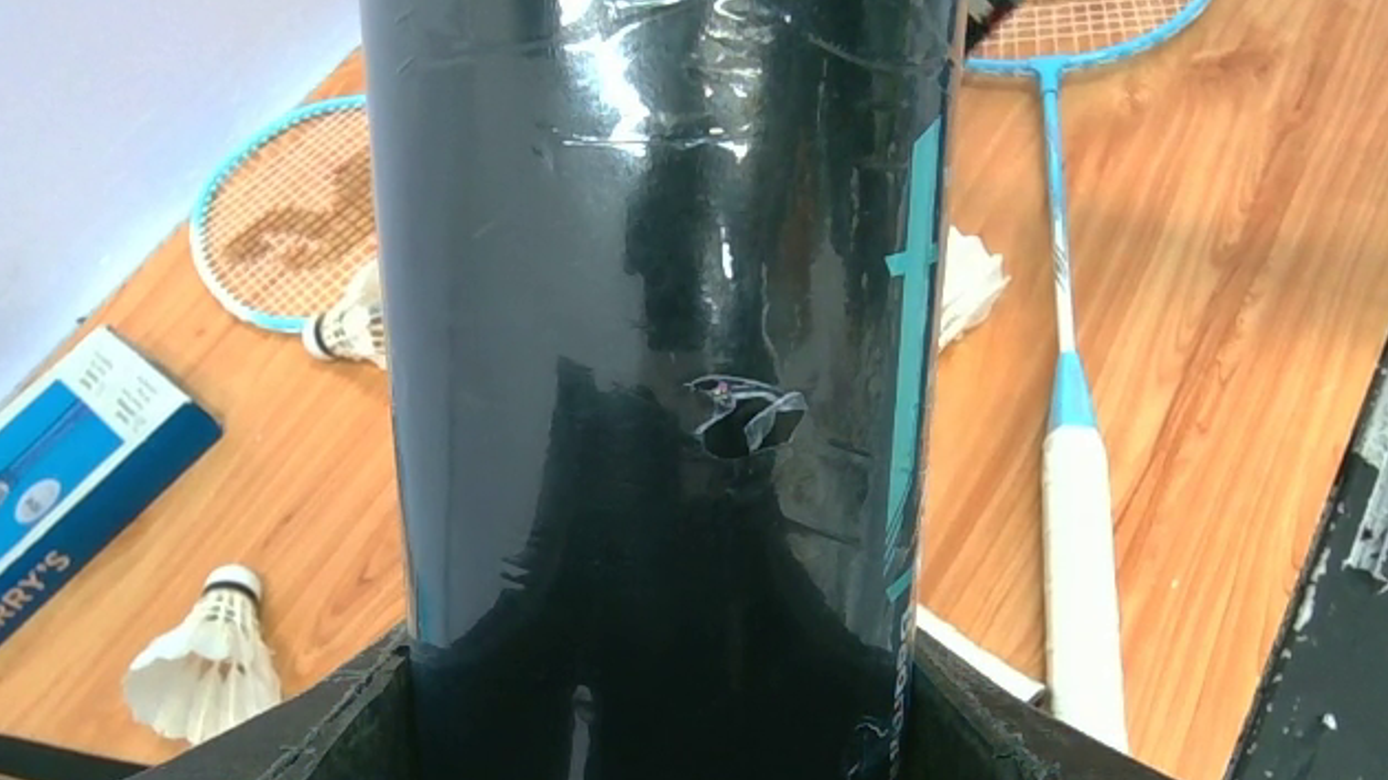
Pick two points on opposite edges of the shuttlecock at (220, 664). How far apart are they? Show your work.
Physical size ≈ 6.5 cm
Endpoints: (162, 732), (259, 621)
Apparent size = √((259 − 162)² + (732 − 621)²) = 147 px
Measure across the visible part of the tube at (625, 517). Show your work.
Physical size ≈ 5.6 cm
Endpoints: (404, 517), (917, 517)
Apparent size = 917 − 404 = 513 px
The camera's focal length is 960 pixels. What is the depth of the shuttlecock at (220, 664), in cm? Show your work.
Distance from the camera = focal length × physical size / apparent size = 960 × 6.5 / 147 = 42.4 cm
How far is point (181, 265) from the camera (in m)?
0.641
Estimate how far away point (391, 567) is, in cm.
47.5
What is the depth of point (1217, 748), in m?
0.347
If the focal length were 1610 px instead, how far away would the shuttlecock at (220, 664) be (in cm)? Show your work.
Distance from the camera = focal length × physical size / apparent size = 1610 × 6.5 / 147 = 71.2 cm
